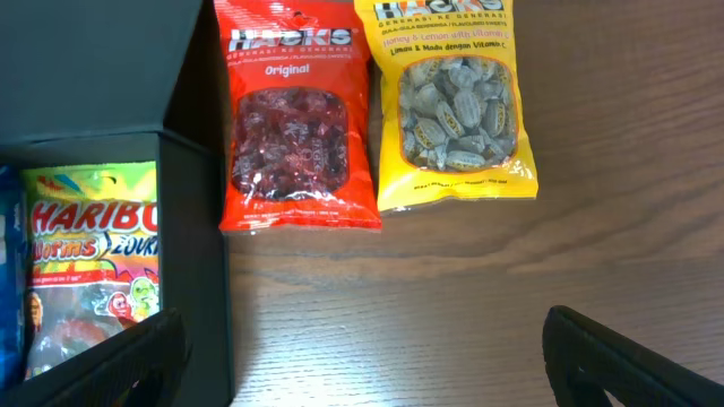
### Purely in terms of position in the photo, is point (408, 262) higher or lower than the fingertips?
Higher.

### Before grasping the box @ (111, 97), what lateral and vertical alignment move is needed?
Left: 5.6 inches and up: 1.5 inches.

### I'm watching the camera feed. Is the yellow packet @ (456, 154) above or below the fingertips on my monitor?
Above.

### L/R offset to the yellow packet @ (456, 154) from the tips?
Right: 2.5 inches.

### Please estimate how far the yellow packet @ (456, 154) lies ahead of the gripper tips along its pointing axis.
~6.3 inches.

